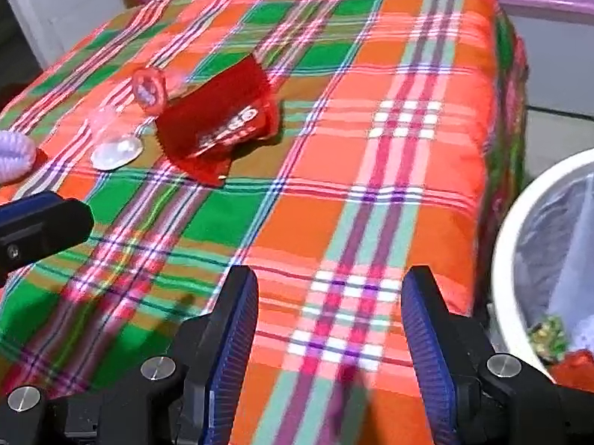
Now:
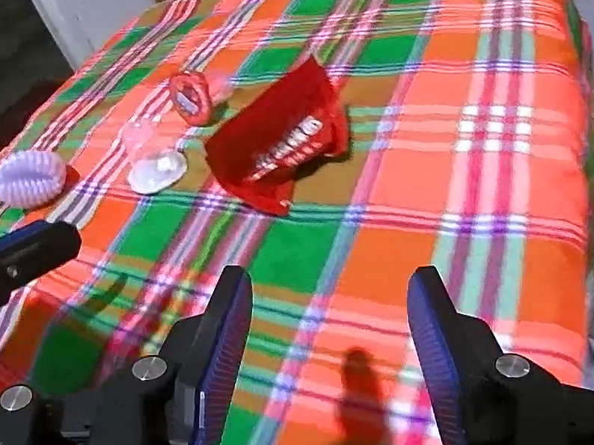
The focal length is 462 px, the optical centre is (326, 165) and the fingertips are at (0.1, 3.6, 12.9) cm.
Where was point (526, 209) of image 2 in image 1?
[423, 183]
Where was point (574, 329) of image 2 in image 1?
[459, 282]
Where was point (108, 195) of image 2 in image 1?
[72, 172]
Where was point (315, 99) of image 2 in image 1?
[253, 92]
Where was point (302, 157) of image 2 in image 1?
[237, 139]
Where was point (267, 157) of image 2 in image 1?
[209, 138]
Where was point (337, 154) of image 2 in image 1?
[269, 137]
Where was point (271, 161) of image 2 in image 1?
[212, 141]
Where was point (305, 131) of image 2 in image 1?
[243, 118]
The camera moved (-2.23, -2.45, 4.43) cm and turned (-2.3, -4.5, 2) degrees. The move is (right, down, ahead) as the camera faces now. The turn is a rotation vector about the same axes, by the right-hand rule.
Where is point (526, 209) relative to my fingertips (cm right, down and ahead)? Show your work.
Match in image 1: (423, 183)
Lens distortion: too large to triangulate
Depth by eye ≈ 21.2 cm
Right of the camera ≈ 9.9 cm
Down from the camera ≈ 2.2 cm
From the fingertips = (right, down, depth) - fingertips = (9.9, 2.2, 21.2) - (0.1, 3.6, 12.9) = (9.8, -1.4, 8.3) cm
Between the fingers? no
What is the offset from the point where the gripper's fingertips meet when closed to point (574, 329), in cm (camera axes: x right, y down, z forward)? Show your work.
Match in image 1: (459, 282)
Lens distortion: too large to triangulate
Depth by eye ≈ 16.8 cm
Right of the camera ≈ 10.7 cm
Down from the camera ≈ 7.0 cm
From the fingertips = (right, down, depth) - fingertips = (10.7, 7.0, 16.8) - (0.1, 3.6, 12.9) = (10.6, 3.4, 3.9) cm
Between the fingers? no
